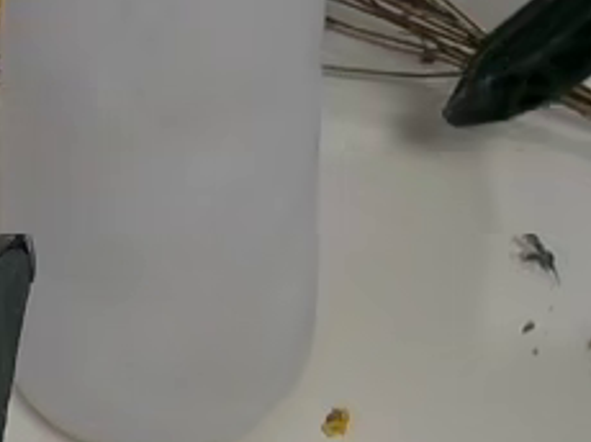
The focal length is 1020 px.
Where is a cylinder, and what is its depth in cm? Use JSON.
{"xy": [163, 14], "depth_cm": 16.5}
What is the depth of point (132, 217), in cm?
19.2
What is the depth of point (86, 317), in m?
0.212
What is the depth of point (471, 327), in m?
0.283
